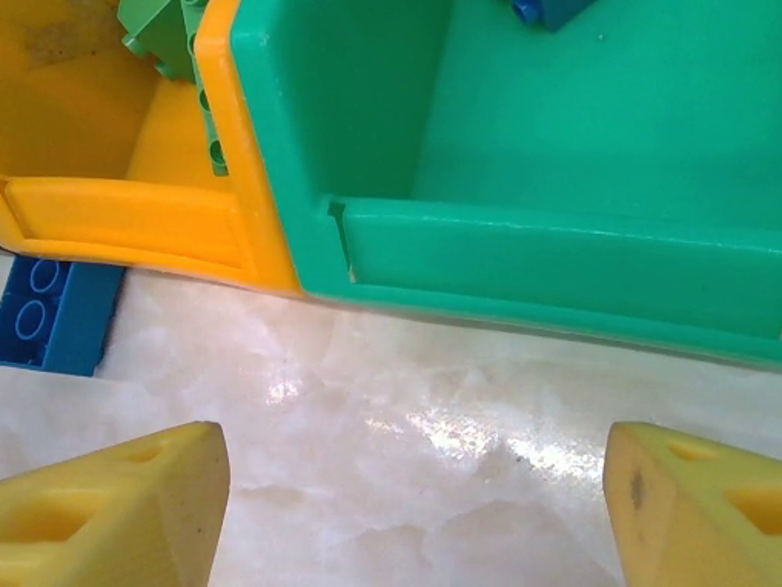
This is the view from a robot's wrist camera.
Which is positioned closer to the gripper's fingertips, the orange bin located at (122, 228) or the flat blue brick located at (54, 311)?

orange bin

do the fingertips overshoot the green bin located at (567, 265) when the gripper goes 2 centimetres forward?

no

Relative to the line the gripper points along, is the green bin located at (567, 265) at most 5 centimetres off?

yes

